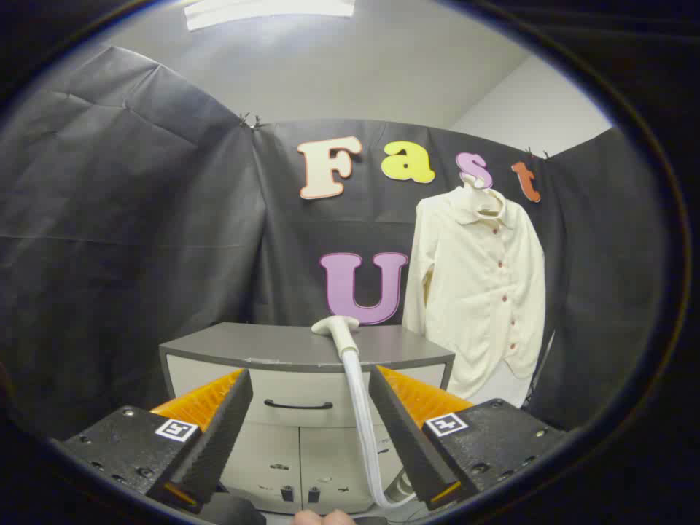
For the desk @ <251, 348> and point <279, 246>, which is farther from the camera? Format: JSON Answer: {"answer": "point <279, 246>"}
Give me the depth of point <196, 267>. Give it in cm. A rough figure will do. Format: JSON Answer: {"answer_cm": 57}
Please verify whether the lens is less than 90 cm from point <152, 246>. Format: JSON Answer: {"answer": true}
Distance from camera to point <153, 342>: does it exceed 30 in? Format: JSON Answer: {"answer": false}
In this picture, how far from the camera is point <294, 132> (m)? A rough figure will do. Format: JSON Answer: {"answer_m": 0.92}
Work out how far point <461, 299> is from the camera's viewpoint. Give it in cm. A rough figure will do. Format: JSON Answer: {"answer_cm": 51}
